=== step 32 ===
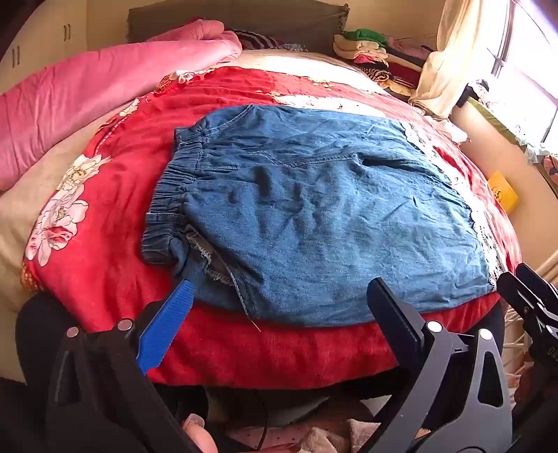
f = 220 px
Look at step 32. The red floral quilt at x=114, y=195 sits nineteen centimetres from the camera.
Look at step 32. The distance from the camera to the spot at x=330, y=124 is thirty-four centimetres.
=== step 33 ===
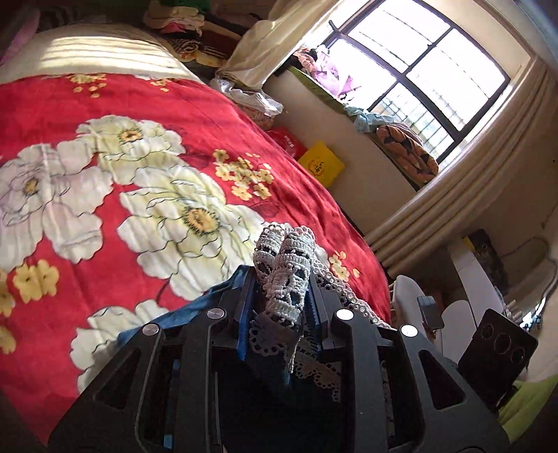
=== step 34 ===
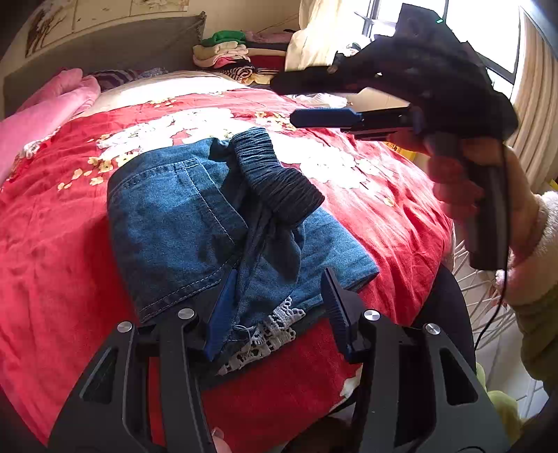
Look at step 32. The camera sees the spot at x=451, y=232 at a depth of twenty-two centimetres.
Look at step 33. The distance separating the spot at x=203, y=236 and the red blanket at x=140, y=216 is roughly seven centimetres.
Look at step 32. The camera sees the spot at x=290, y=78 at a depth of fifty-seven centimetres.
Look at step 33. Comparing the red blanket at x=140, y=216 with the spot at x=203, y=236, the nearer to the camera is the red blanket at x=140, y=216.
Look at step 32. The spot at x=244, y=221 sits eighteen centimetres from the camera.
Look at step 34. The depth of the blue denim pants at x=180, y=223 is twelve centimetres.
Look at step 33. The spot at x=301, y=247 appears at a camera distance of ten centimetres.
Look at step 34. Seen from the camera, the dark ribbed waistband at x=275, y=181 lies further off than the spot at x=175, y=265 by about three centimetres.
